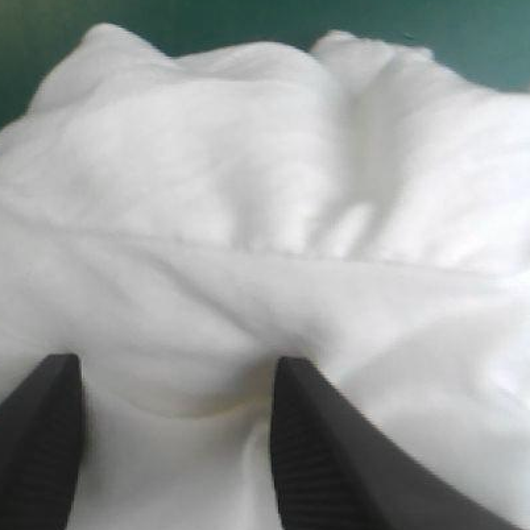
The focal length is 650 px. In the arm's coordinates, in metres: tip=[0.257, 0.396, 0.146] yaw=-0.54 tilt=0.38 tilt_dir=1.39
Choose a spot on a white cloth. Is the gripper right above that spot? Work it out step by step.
White cloth: at (185, 222)
Where the gripper would land: (177, 401)
Offset right in the picture ~ 0.001 m
Offset up in the picture ~ 0.033 m
Picture right, in the arm's axes = (cos(yaw), sin(yaw)) = (cos(-0.54), sin(-0.54)) = (0.858, -0.514)
Picture up, in the arm's axes = (-sin(yaw), cos(yaw)) = (0.514, 0.858)
Move = offset right * picture right + offset up * picture up = 0.001 * (0.858, -0.514) + 0.033 * (0.514, 0.858) = (0.018, 0.028) m
Target = tip + move = (0.257, 0.396) + (0.018, 0.028) = (0.275, 0.424) m
Length of the move = sqrt(0.018**2 + 0.028**2) = 0.033 m
Lined up (within 0.02 m)? 0.033 >= 0.02, so no
